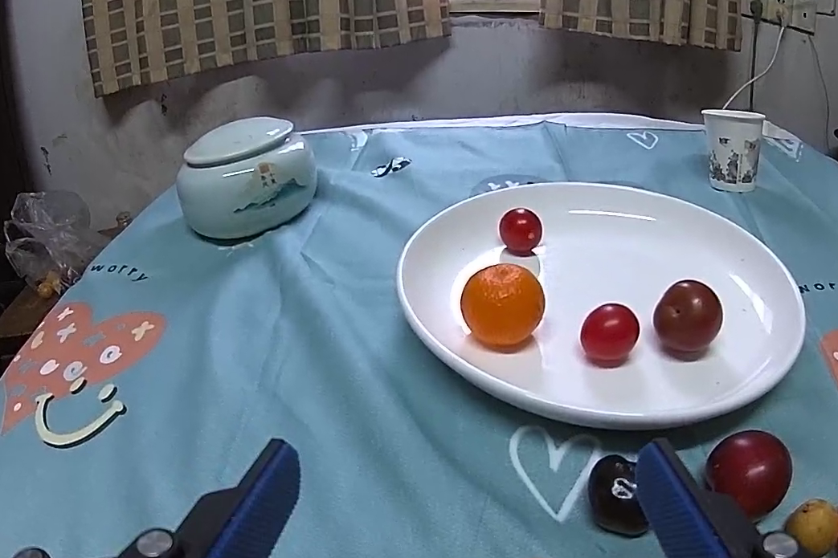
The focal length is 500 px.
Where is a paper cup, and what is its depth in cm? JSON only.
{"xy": [736, 132], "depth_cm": 42.5}
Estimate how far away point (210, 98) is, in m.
1.003
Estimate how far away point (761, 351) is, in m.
0.250
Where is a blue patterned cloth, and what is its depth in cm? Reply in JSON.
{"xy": [432, 487], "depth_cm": 20.6}
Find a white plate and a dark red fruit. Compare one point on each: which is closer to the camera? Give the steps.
White plate: at (611, 241), depth ≈ 36.5 cm
Dark red fruit: at (611, 331), depth ≈ 24.5 cm
Comparison: 24.5 < 36.5
Closer to the camera: dark red fruit
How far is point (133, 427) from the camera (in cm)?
22.7
